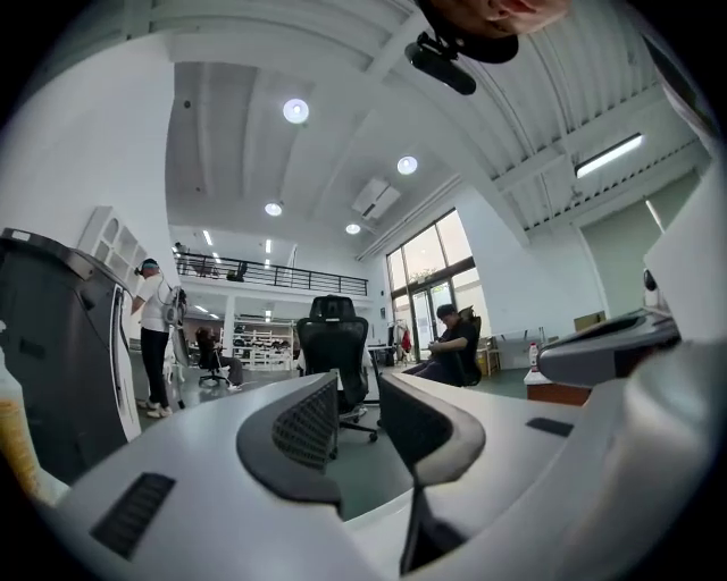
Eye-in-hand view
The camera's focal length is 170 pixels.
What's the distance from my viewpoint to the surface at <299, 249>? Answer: Depth: 6419 millimetres.
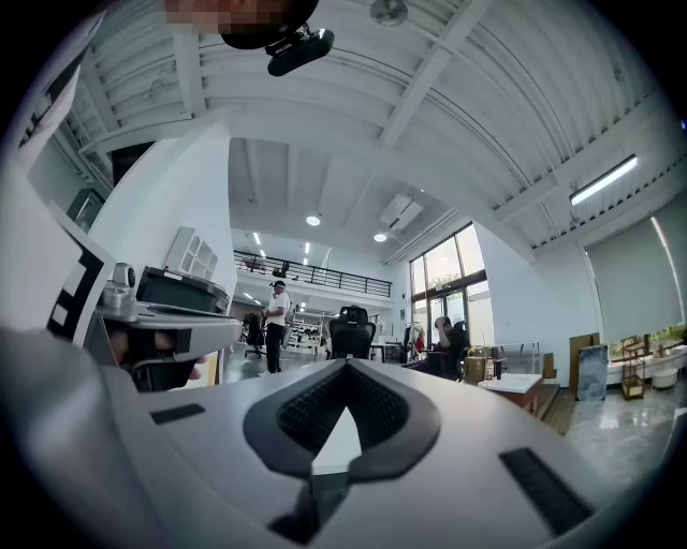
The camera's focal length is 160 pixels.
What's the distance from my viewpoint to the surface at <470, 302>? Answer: Depth: 3918 millimetres.
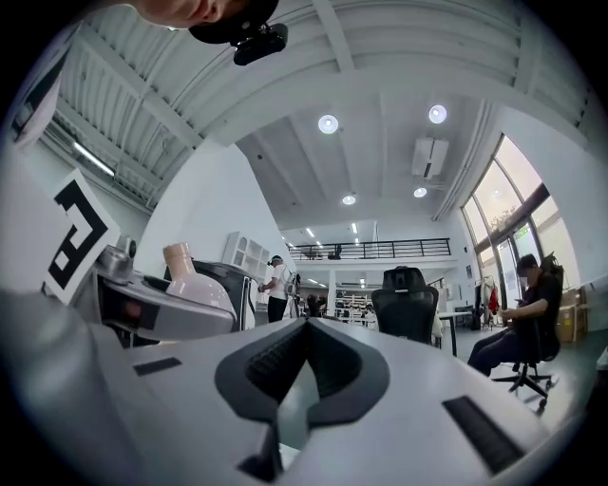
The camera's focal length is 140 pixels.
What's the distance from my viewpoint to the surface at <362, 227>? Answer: Depth: 6757 millimetres.
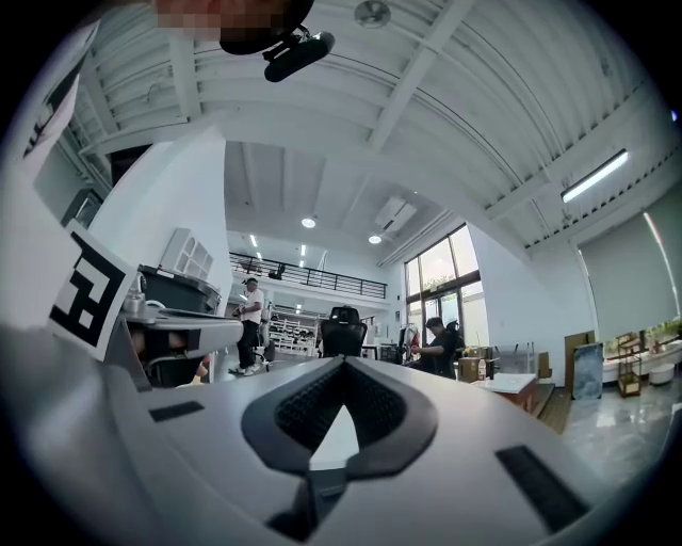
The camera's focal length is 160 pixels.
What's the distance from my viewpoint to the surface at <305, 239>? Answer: Depth: 6940 millimetres.
